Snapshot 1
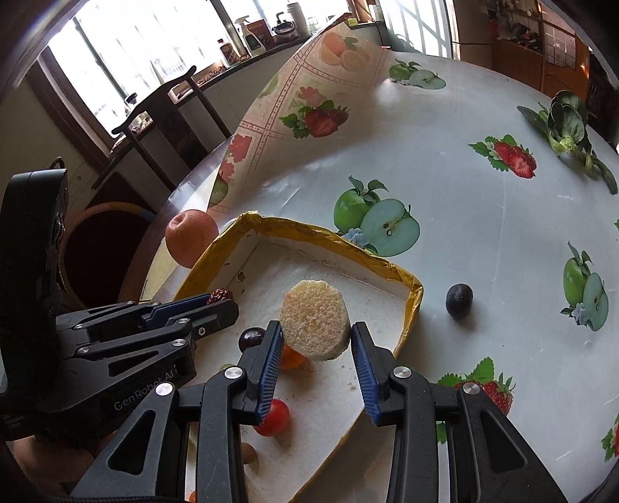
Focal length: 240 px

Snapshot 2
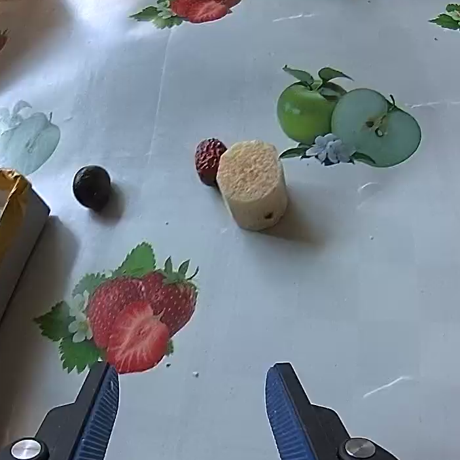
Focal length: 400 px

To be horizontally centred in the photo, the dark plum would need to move right.
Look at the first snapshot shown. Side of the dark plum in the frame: right.
